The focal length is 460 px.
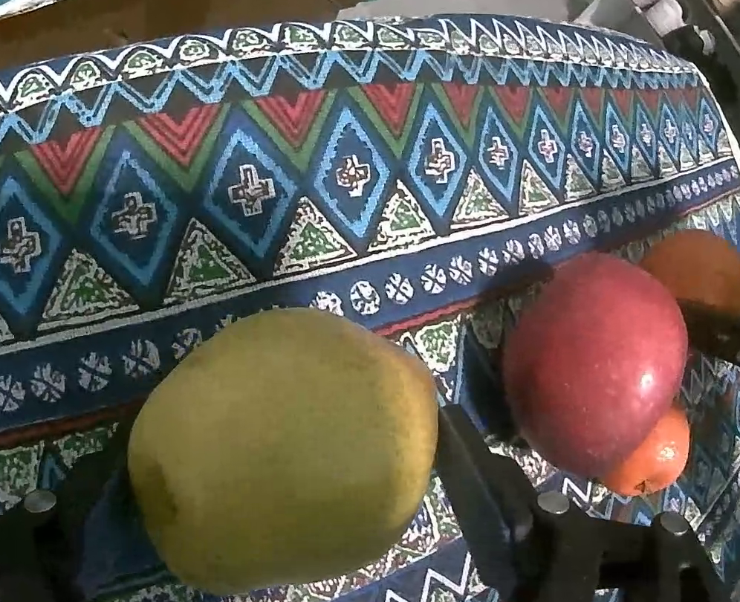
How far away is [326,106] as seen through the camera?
140 millimetres

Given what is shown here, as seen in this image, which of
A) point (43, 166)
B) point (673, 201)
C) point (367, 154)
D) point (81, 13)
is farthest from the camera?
point (673, 201)

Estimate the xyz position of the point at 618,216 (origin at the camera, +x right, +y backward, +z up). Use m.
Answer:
(0.137, -0.220, 0.044)

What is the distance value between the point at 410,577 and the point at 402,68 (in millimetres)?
181

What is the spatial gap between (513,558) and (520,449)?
0.344 feet

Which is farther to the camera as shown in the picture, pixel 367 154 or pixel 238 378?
pixel 367 154

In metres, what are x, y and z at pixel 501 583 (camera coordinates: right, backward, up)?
(0.027, -0.072, -0.053)

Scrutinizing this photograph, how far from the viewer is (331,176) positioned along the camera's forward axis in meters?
0.145

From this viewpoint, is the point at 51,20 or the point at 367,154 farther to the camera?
the point at 51,20

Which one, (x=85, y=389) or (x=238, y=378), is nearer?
(x=238, y=378)

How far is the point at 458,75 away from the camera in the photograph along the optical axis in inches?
6.57

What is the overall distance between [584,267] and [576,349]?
3.6cm

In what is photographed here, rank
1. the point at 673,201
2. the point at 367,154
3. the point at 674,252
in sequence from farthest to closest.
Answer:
the point at 673,201 → the point at 674,252 → the point at 367,154

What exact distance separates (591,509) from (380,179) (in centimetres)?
17.2

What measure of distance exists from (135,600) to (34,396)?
0.068 m

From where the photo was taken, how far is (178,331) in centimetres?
12.4

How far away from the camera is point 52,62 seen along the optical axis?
10.5 cm

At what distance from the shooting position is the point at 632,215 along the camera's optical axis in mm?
226

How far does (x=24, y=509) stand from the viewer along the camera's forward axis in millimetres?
60

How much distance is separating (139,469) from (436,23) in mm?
190

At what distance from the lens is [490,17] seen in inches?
7.24

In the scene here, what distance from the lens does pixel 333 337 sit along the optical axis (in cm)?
9.6

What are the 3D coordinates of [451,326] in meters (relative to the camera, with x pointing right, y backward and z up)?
(0.030, -0.165, -0.009)
